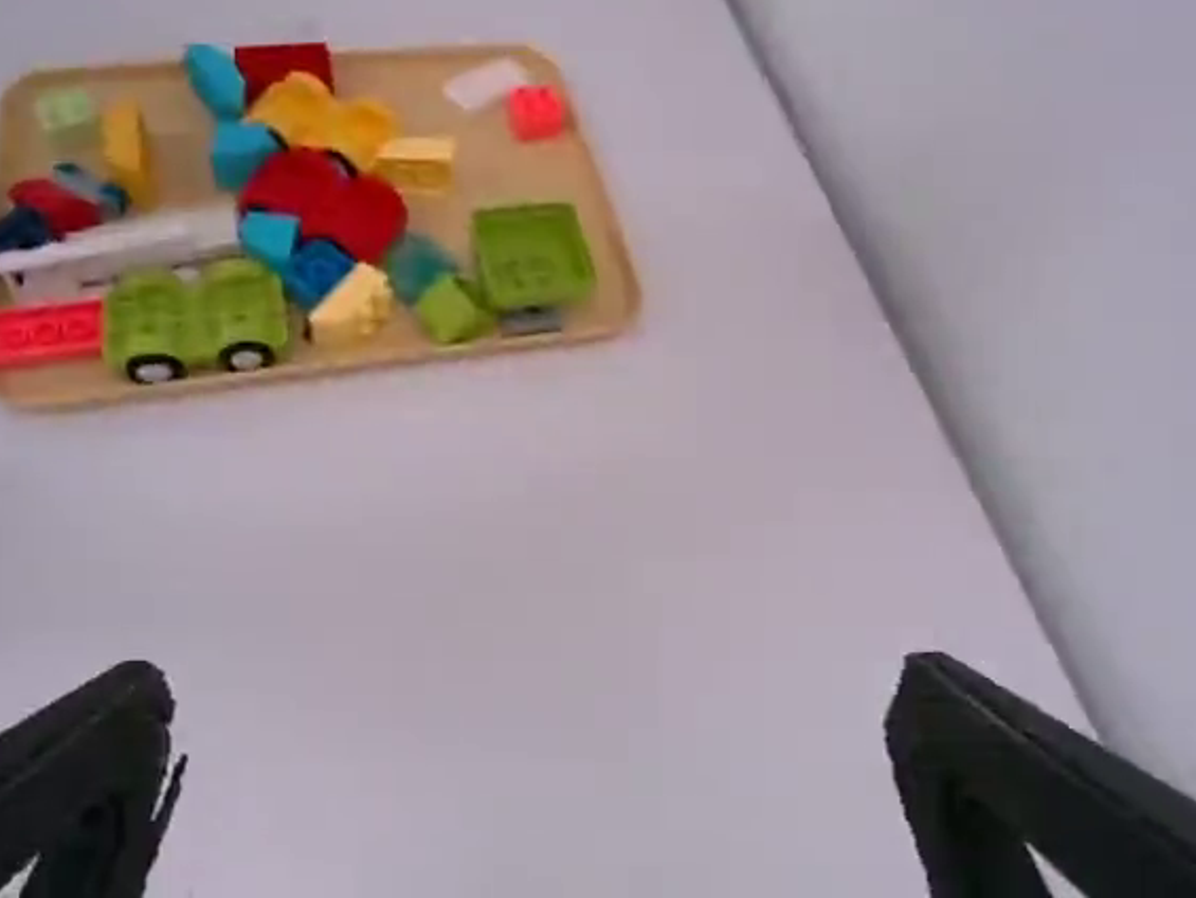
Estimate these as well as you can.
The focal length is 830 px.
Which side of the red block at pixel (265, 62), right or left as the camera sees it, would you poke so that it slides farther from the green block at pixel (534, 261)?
Right.

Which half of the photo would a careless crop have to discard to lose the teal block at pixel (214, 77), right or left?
Left.

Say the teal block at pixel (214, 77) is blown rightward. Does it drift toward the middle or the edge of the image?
The middle.

